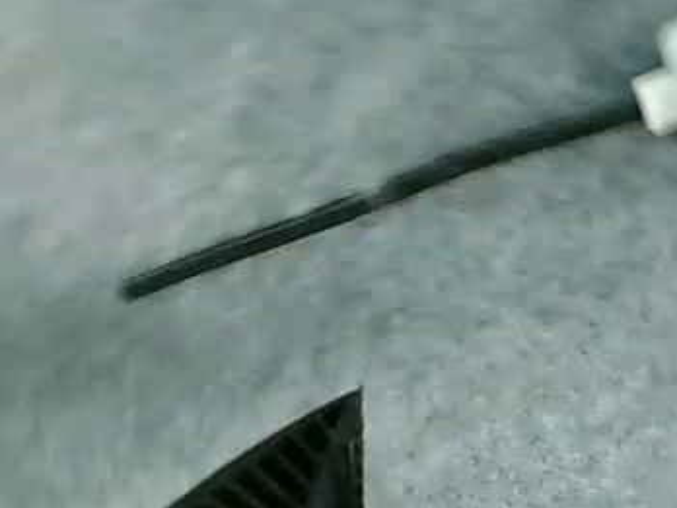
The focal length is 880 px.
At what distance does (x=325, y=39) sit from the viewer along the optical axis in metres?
0.199

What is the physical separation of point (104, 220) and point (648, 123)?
0.424ft

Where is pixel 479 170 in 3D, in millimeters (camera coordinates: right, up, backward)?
(32, 19, -199)

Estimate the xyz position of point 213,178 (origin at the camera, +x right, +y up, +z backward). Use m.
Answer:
(-0.029, 0.018, -0.211)

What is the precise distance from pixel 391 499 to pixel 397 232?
70 millimetres

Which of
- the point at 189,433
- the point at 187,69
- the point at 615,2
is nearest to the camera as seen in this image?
the point at 615,2

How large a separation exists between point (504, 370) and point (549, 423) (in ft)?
0.057

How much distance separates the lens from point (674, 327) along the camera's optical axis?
198 mm

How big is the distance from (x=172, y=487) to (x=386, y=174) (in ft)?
0.330

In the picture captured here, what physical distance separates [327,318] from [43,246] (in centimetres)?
7.3

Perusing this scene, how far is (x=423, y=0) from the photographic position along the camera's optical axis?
193 mm

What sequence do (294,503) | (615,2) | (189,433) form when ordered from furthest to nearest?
1. (189,433)
2. (615,2)
3. (294,503)

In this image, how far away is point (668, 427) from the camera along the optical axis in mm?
203

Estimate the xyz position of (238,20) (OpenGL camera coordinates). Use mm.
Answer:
(-22, 52, -202)

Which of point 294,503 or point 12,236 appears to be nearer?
point 294,503

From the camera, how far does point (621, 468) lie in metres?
0.208

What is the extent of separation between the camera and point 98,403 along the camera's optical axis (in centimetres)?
23.1

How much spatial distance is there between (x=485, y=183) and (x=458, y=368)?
4.6 cm

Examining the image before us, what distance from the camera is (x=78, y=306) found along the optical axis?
226 millimetres

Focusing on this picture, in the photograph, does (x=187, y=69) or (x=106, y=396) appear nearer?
(x=187, y=69)

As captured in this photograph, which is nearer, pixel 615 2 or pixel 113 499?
pixel 615 2

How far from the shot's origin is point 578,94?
191 millimetres

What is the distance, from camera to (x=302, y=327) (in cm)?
21.6
